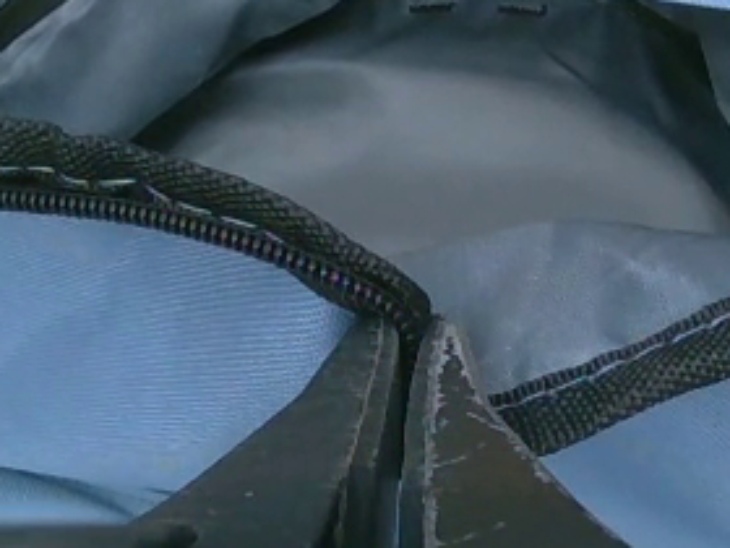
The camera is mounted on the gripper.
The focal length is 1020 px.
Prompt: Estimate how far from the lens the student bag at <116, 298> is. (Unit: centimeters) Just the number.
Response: 16.1

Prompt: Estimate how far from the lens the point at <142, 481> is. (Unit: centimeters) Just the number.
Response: 17.8

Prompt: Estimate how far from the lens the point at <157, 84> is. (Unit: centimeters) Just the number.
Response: 32.6

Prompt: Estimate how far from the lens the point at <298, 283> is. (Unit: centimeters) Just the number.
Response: 14.5

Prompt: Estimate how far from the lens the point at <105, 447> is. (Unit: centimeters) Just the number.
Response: 17.8

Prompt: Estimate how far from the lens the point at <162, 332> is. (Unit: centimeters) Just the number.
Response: 16.1

